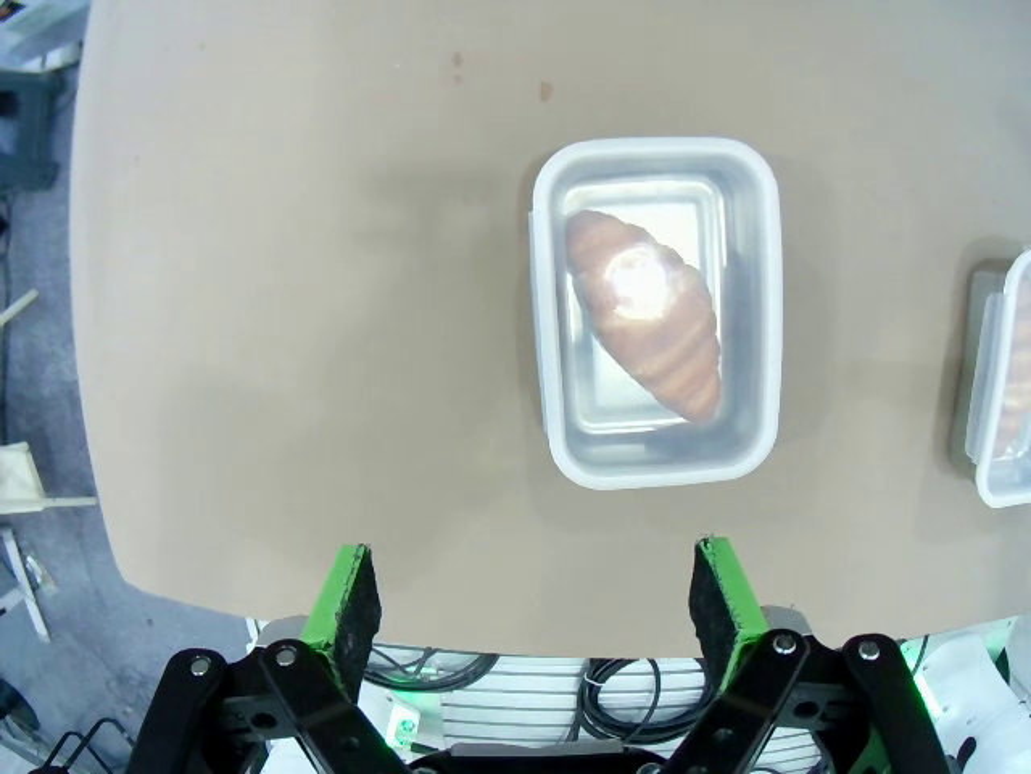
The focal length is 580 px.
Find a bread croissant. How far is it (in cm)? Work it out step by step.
Location: (646, 302)
Opposite edges: (567, 226), (719, 378)
Apparent size = √((719 - 567)² + (378 - 226)²) = 215 px
True size ≈ 12.6 cm
Distance from the camera = focal length · true size / apparent size = 580 · 12.6 / 215 = 34.0 cm
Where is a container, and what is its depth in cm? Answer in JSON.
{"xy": [699, 194], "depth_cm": 33.5}
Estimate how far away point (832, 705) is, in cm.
8.7
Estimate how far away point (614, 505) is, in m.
0.40
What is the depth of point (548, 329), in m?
0.33
